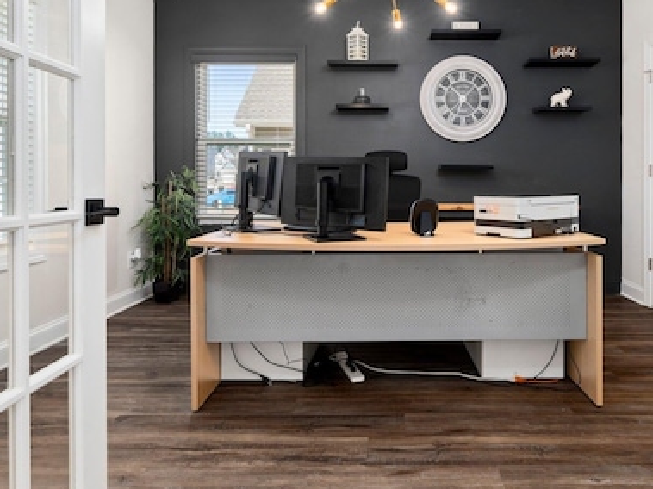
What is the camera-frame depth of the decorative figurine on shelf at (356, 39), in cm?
477.3
